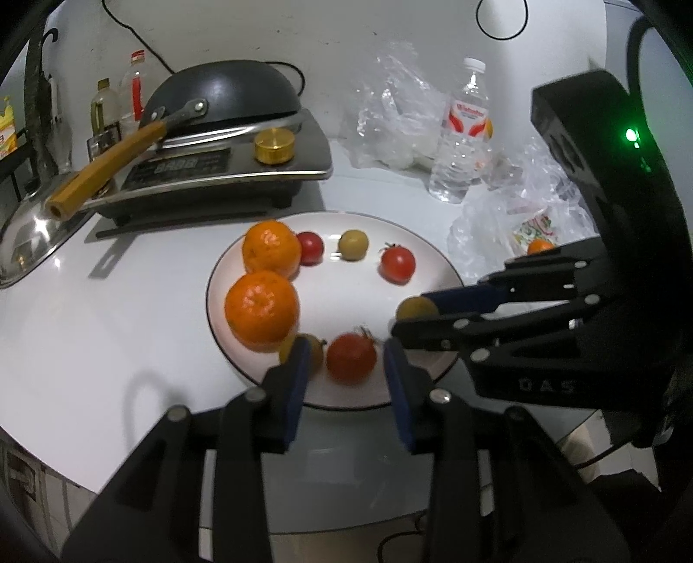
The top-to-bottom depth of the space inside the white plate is 1.0 inches.
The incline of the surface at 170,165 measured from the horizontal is 18 degrees.
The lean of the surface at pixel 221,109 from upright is 31 degrees.
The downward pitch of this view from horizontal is 43 degrees.
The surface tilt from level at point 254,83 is 50 degrees.
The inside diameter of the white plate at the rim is 6.4 inches.
